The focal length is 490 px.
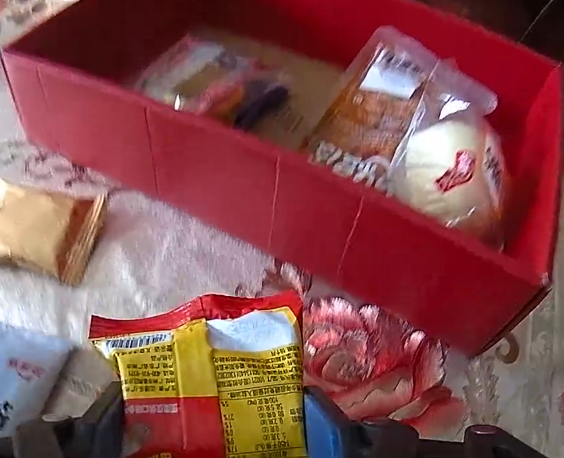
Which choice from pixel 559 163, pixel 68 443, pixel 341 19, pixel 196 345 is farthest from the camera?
pixel 341 19

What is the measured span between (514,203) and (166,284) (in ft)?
0.63

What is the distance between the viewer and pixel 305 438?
0.413 ft

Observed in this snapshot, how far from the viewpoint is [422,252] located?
0.620ft

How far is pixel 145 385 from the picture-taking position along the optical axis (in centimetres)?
12.8

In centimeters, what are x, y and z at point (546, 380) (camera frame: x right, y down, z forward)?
(13.6, 7.1, 21.9)

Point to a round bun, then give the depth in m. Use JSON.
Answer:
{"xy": [453, 173], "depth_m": 0.205}

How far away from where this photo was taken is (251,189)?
0.21 meters

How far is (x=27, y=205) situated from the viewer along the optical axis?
238 millimetres

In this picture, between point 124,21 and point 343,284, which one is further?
point 124,21

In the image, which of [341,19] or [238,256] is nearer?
[238,256]

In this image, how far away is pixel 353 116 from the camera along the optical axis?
285mm

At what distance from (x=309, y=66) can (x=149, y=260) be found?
0.632 feet

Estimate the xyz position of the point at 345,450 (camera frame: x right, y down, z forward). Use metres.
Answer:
(0.014, 0.044, 0.095)

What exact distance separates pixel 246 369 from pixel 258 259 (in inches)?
4.29

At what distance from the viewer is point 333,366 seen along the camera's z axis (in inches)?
8.43

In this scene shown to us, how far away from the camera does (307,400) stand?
12.7 cm
